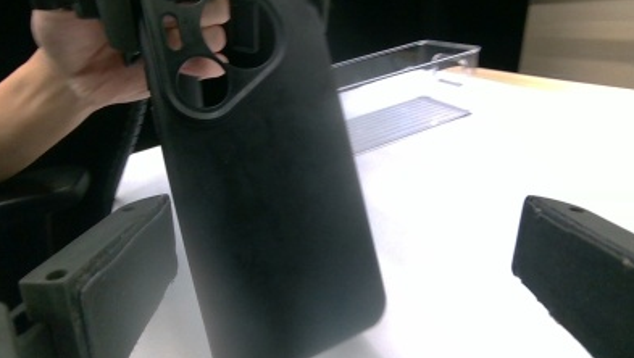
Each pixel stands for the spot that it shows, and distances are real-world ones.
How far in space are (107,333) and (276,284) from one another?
0.236ft

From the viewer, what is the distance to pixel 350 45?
96.1 cm

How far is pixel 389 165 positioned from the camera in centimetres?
33.6

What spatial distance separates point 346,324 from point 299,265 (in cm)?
3.3

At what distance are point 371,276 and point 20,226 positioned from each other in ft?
1.36

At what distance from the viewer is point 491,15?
122.4 centimetres

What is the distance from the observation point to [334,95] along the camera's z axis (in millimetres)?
142

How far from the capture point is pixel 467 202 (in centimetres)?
26.7

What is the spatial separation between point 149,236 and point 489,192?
0.846ft

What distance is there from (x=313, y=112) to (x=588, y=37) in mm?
1653

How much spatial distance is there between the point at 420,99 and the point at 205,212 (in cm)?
30.2

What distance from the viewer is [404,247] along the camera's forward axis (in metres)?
0.24

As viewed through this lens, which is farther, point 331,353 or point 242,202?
point 331,353

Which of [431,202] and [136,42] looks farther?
[431,202]

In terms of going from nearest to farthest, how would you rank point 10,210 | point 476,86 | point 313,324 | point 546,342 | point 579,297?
1. point 579,297
2. point 313,324
3. point 546,342
4. point 10,210
5. point 476,86

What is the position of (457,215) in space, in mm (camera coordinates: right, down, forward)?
(102, 26, 255)

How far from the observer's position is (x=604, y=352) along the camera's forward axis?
0.06m

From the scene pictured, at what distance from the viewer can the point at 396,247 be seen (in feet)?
0.78

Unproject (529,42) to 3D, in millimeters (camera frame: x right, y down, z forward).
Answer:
(917, -587, 1524)

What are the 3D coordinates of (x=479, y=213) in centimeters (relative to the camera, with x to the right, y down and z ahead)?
(11.7, 2.5, 25.3)

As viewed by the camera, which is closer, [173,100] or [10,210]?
[173,100]

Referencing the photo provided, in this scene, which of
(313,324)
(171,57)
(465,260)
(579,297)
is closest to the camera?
(579,297)

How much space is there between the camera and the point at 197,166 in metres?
0.12
